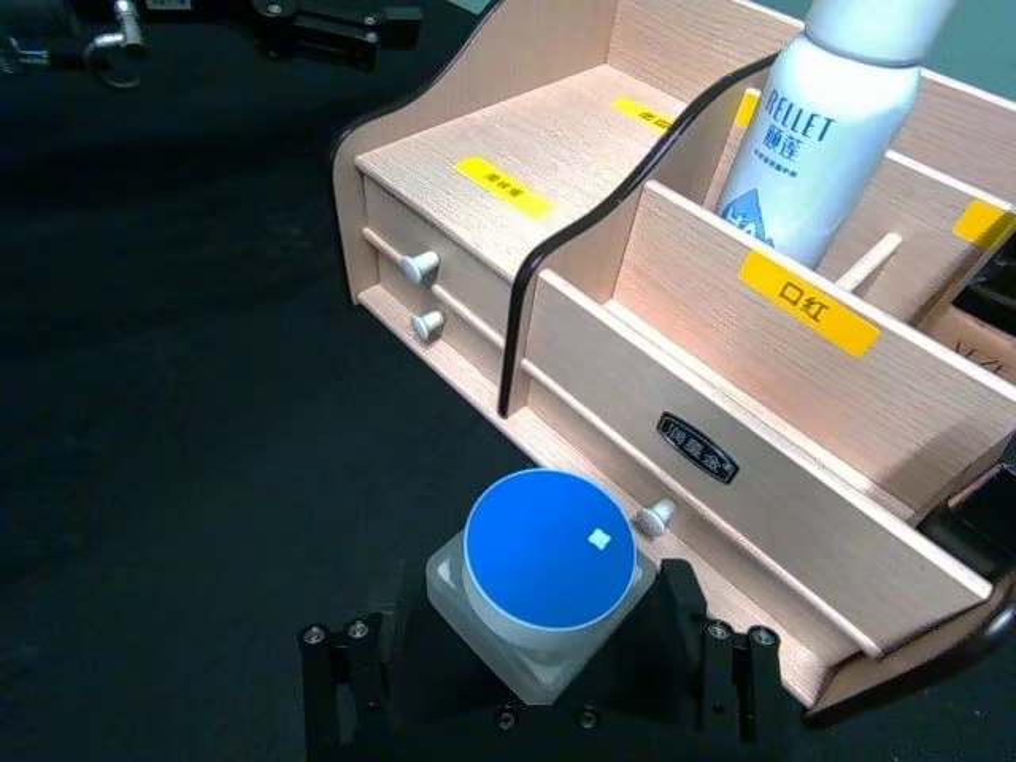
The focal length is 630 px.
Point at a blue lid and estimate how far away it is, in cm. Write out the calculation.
Pixel: (548, 538)
Edge pixels: (465, 549), (634, 549)
Span in the image = 634 − 465 = 169 px
Actual span ≈ 5.2 cm
Depth = focal length × actual span / span in the image = 630 × 5.2 / 169 = 19.4 cm
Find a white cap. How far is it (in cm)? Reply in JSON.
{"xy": [894, 32], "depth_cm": 16.8}
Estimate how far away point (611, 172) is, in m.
0.28
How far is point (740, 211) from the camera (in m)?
0.22
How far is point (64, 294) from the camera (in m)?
0.32
